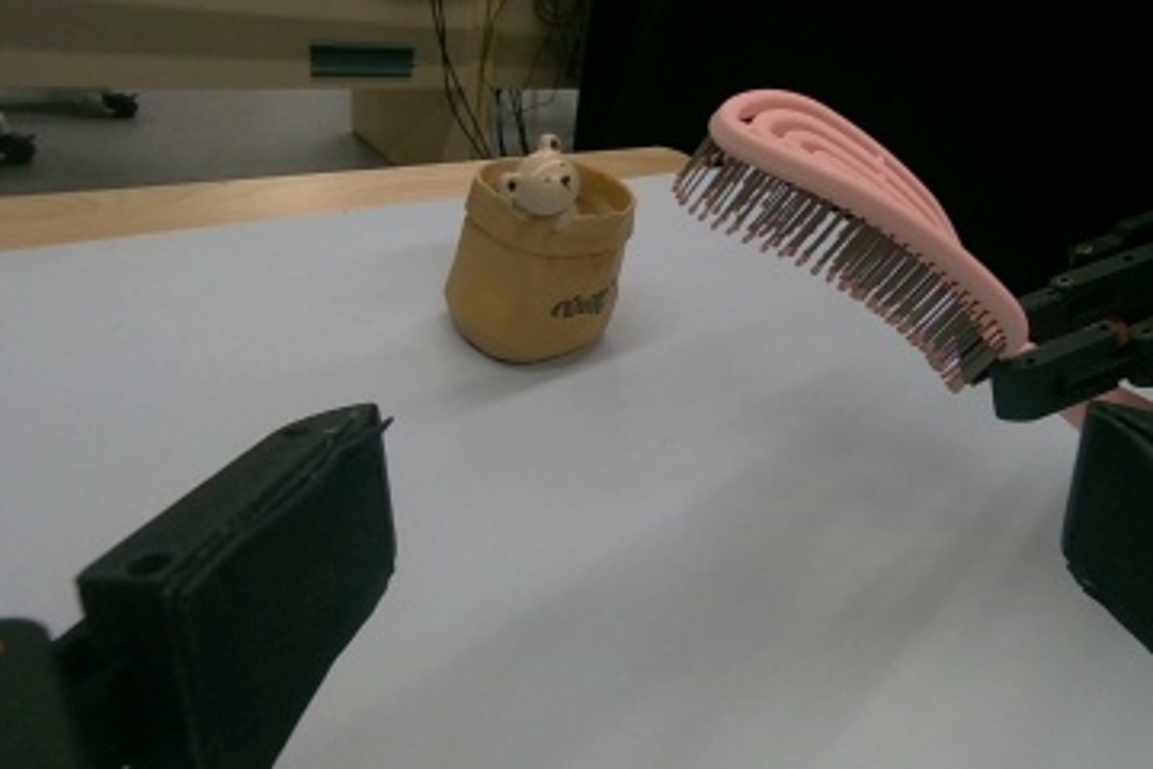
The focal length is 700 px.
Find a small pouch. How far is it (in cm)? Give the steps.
Pixel: (539, 273)
Opposite edges: (461, 233), (620, 271)
Apparent size = sqrt((620 - 461)^2 + (271 - 233)^2) = 163 px
Real size: about 7.5 cm
Depth = focal length * real size / apparent size = 700 * 7.5 / 163 = 32.2 cm
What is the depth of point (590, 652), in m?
0.226
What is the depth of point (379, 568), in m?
0.085
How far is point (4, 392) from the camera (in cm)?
24.9
